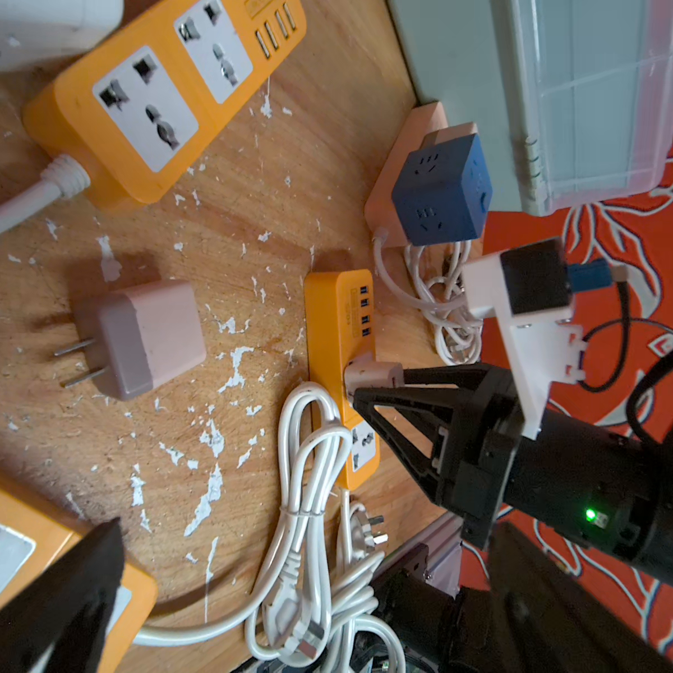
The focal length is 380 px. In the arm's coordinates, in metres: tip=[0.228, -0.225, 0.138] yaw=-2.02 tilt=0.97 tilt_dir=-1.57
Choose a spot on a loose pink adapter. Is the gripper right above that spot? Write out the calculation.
Loose pink adapter: at (146, 338)
Where the gripper would land: (85, 430)
Error right in the image ~ 0.014 m
Error up in the image ~ 0.039 m
Image right, in the arm's axes = (cos(yaw), sin(yaw)) = (cos(-2.02), sin(-2.02)) = (-0.434, -0.901)
Image up, in the arm's axes = (-sin(yaw), cos(yaw)) = (0.901, -0.434)
Move = error right * image right + error up * image up = 0.014 * (-0.434, -0.901) + 0.039 * (0.901, -0.434) = (0.029, -0.030) m
New position = tip + move = (0.228, -0.225) + (0.029, -0.030) = (0.257, -0.255) m
Length of the move = sqrt(0.029**2 + (-0.030)**2) = 0.042 m
Lined up (within 0.02 m)? 0.042 >= 0.02, so no
